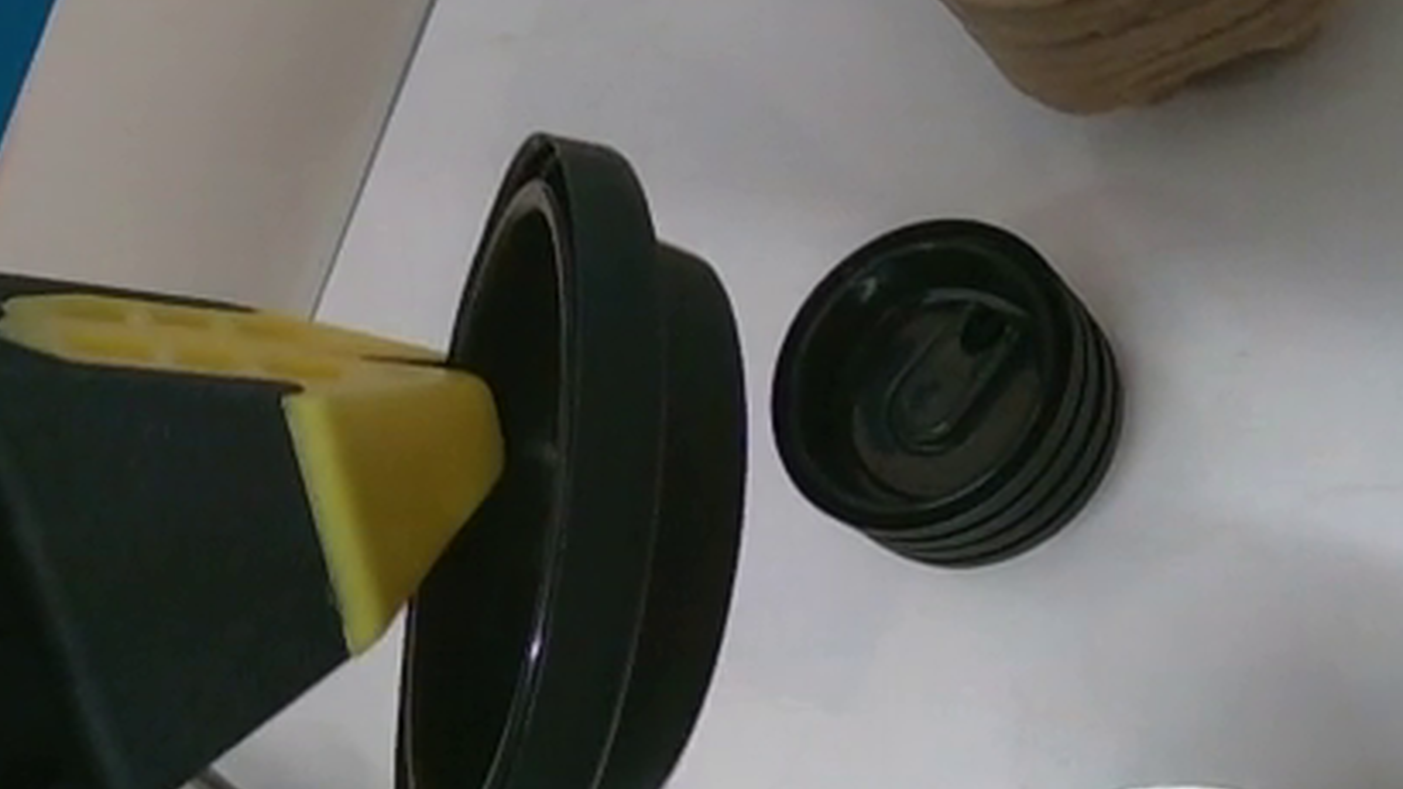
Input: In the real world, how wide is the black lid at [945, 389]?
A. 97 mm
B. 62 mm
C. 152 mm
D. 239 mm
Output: A
